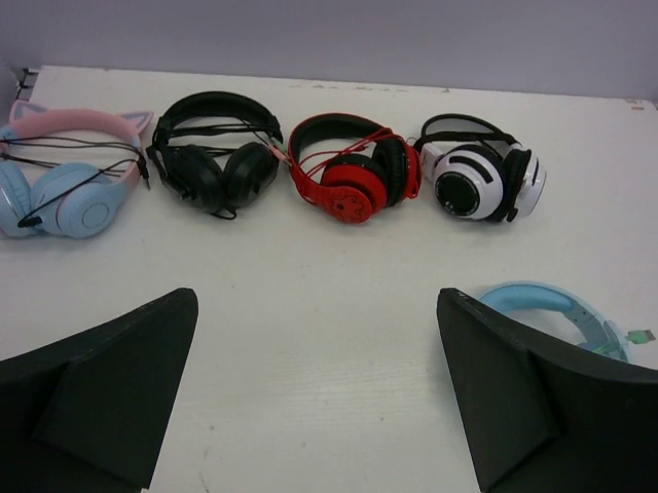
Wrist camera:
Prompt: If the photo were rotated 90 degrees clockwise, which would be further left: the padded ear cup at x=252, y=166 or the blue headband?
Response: The blue headband.

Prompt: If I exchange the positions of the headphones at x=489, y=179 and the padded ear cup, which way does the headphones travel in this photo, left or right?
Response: Left.

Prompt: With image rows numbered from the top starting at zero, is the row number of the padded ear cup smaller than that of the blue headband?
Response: Yes.

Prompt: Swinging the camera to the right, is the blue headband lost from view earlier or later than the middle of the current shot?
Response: Later.

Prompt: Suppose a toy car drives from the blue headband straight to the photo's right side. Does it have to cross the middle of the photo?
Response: No.

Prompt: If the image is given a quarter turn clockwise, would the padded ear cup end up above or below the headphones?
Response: Above.

